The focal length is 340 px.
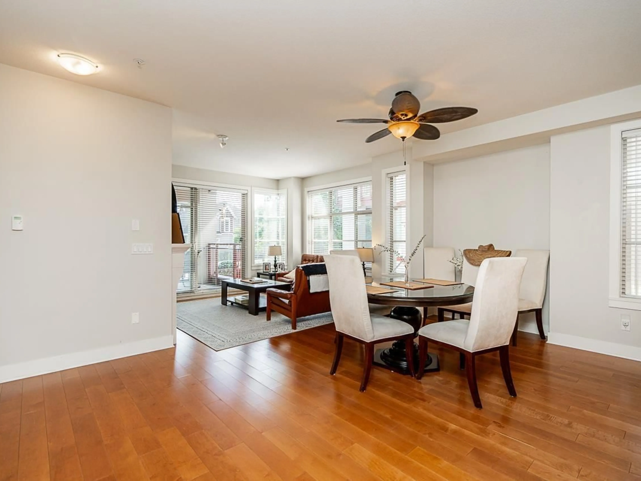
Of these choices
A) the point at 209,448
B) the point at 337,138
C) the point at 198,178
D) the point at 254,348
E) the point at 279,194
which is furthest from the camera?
the point at 279,194

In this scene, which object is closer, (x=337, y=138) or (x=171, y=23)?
(x=171, y=23)

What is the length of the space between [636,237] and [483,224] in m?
1.68

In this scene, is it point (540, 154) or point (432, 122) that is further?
point (540, 154)

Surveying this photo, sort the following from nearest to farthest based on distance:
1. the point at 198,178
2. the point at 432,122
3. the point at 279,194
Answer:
the point at 432,122 → the point at 198,178 → the point at 279,194

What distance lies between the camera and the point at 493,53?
2.58 m

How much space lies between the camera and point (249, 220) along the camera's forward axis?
25.2 feet

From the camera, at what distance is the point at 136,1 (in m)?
2.05

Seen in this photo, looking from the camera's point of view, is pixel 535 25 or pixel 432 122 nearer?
pixel 535 25

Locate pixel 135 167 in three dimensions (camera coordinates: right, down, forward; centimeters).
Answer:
(-191, -75, 353)

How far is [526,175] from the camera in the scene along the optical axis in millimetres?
4370

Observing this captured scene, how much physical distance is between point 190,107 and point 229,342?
2.66m

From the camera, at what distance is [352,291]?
2.75 metres

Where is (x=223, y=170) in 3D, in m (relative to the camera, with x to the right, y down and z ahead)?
(-2.05, -1.47, 7.17)

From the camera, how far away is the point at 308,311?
470 cm

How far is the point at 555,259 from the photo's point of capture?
3.80m

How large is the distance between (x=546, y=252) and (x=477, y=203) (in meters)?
1.20

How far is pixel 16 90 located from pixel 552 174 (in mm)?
5350

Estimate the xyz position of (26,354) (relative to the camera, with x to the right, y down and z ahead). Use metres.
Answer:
(-2.53, 0.98, 2.96)

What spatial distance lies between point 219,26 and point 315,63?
2.58ft

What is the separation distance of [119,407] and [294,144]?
12.9ft

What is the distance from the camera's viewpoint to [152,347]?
11.9ft

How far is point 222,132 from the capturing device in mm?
4606
